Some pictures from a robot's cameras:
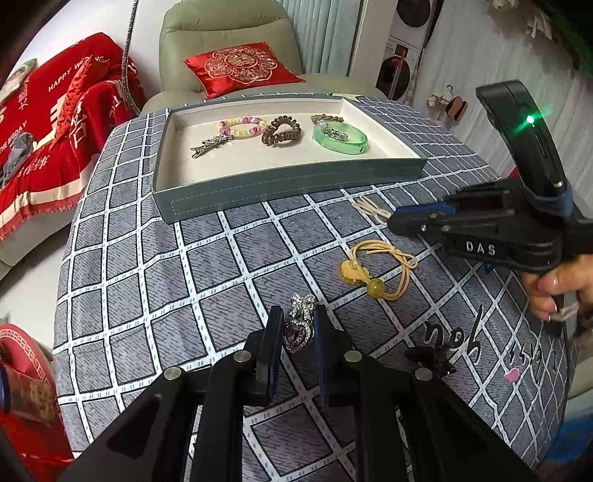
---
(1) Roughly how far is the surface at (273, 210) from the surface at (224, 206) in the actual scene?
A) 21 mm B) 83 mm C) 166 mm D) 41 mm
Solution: D
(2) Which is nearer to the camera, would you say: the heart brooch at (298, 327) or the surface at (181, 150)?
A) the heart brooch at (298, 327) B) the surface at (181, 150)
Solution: A
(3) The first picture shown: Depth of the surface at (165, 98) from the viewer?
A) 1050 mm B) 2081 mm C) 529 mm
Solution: C
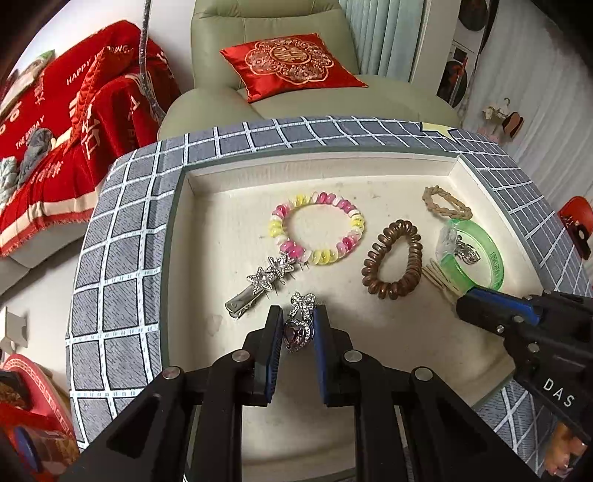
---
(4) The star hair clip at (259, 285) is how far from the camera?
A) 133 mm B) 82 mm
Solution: A
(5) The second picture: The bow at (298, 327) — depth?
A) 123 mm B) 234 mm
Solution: A
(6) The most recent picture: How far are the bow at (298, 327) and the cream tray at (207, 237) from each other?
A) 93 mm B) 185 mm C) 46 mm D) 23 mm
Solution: A
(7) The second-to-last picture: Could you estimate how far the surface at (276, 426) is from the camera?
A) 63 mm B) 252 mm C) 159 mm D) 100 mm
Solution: D
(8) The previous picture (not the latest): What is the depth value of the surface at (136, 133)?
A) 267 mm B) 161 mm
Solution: A
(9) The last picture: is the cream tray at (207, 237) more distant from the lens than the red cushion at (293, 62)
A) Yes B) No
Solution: B
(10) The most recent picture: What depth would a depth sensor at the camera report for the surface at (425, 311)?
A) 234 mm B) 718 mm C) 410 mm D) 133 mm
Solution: D
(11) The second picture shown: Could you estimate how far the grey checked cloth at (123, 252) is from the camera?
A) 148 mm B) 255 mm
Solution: A
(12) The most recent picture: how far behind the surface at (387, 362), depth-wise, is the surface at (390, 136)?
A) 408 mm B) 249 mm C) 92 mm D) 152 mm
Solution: D
